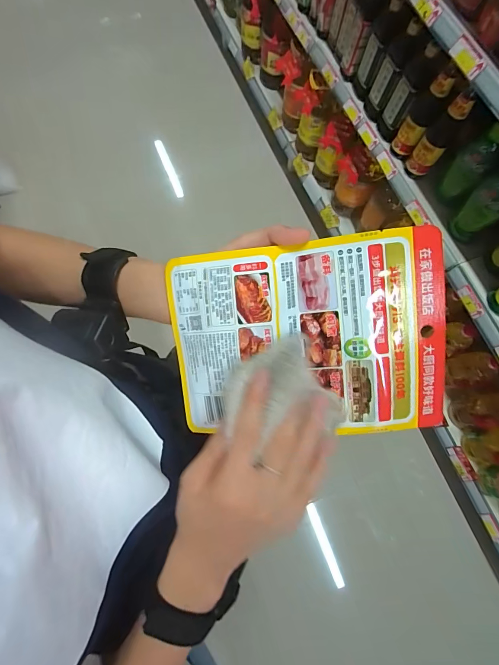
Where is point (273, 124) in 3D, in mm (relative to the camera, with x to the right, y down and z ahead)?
(115, -1017, 1686)

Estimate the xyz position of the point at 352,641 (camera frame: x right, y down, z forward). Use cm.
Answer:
(43.5, 130.1, 145.6)

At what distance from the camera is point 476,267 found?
3.275ft

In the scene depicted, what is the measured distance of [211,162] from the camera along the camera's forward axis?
2.523 meters

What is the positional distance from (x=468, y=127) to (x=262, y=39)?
1229mm

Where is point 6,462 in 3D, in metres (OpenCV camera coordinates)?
(-0.130, 0.070, 0.184)

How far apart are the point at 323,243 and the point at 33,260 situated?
0.879 ft

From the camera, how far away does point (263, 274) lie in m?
0.264

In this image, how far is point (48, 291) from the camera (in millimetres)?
327

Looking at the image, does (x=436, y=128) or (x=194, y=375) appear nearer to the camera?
(x=194, y=375)

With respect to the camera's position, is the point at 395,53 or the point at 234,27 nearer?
the point at 395,53

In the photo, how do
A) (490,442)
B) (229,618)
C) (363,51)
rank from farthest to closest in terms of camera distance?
1. (229,618)
2. (490,442)
3. (363,51)

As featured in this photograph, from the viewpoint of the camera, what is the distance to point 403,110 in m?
1.002

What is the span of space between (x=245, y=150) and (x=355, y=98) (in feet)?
4.265

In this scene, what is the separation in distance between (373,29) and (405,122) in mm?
293

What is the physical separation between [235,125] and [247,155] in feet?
0.664

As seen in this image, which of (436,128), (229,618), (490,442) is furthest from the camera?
(229,618)

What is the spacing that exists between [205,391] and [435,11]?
0.988 metres

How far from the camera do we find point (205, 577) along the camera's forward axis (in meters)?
0.266

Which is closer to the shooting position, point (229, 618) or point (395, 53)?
point (395, 53)

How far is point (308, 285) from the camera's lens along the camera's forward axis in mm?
256

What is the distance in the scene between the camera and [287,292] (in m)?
0.260

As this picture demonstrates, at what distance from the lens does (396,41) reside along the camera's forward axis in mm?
939
